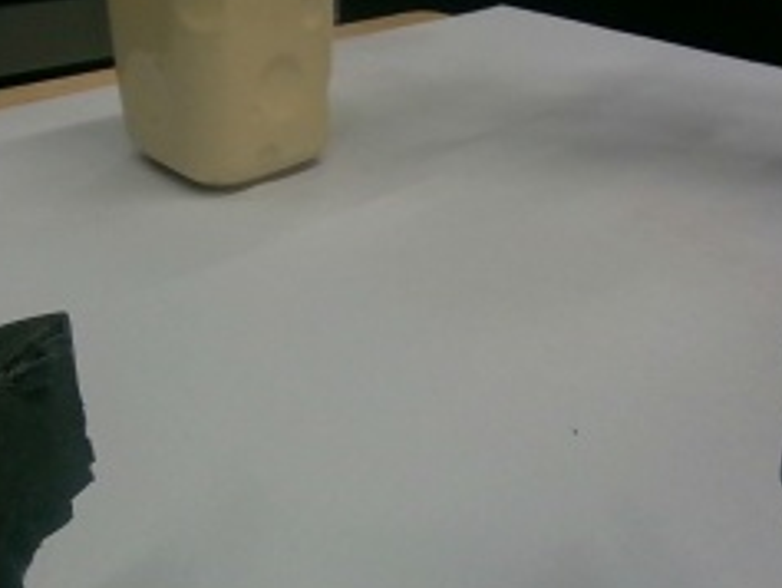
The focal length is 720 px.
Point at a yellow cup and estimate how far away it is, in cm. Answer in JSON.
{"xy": [222, 47], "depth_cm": 30.0}
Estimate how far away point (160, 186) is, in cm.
34.5
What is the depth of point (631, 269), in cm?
30.1
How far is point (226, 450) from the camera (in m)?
0.204
